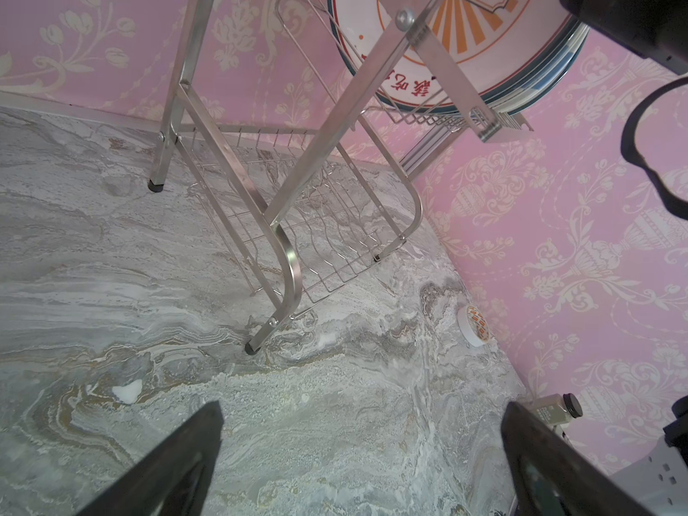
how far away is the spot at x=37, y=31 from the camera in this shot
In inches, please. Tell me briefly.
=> Its depth is about 12.6in.
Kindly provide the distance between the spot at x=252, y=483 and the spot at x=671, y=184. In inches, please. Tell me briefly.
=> Around 33.3in.
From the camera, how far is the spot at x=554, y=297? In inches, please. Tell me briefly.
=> The depth is 27.1in.
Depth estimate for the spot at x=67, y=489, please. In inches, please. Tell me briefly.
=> 9.0in or so.
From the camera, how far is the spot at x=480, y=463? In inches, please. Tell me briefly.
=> It's roughly 19.0in from the lens.
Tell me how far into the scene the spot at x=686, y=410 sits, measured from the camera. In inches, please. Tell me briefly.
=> The camera is 10.2in from the spot at x=686, y=410.
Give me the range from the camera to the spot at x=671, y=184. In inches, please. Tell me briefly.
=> 20.9in or so.
